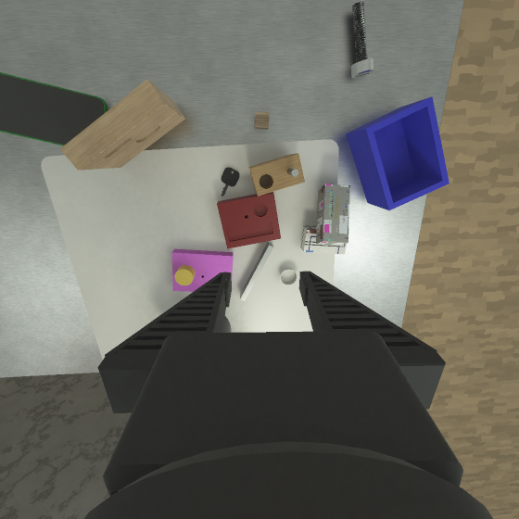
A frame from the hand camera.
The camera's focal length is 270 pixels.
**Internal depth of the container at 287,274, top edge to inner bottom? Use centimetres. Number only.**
1.2

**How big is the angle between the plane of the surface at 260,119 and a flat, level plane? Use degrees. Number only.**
0

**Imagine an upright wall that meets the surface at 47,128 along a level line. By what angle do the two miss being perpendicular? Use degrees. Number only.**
0

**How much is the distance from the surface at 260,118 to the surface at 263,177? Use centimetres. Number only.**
8.6

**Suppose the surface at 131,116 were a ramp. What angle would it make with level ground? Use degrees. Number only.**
0

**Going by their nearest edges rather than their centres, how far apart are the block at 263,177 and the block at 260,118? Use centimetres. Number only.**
4.5

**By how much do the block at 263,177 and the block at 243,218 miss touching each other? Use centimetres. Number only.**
0.5

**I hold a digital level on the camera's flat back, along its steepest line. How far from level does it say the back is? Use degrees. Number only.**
20

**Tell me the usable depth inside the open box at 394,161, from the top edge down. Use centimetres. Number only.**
6.8

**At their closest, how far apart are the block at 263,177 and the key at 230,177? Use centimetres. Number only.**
1.8

